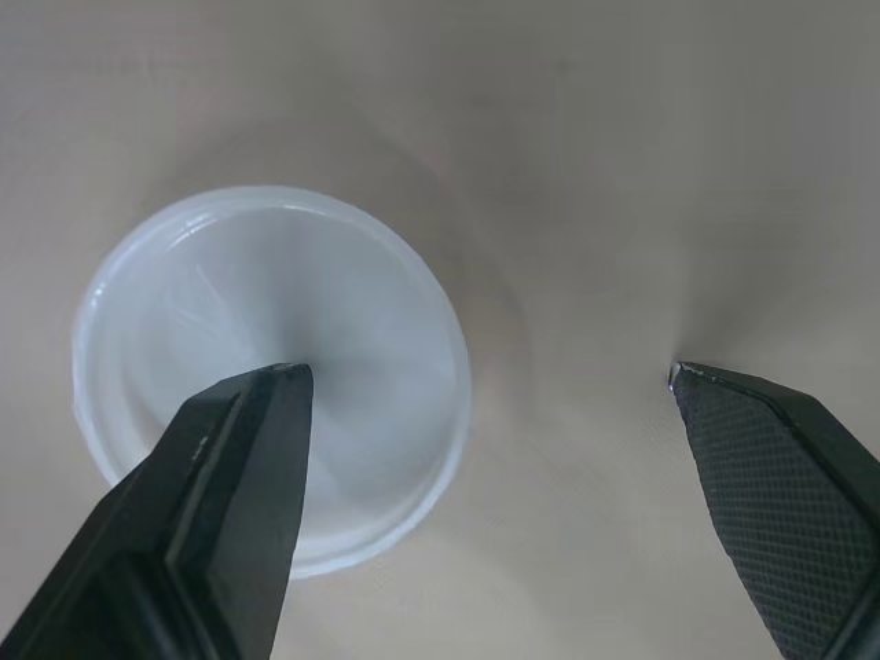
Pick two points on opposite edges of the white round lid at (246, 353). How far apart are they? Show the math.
Actual span ≈ 7.4 cm
Opposite edges: (95, 276), (460, 462)
Span in the image = √((460 - 95)² + (462 - 276)²) = 410 px
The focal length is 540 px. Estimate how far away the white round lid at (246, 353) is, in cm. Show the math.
Depth = focal length · actual span / span in the image = 540 · 7.4 / 410 = 9.7 cm
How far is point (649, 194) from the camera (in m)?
0.10
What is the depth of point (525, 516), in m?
0.11
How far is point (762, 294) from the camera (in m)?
0.10
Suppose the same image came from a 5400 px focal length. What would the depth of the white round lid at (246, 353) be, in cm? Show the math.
Depth = focal length · actual span / span in the image = 5400 · 7.4 / 410 = 97.5 cm
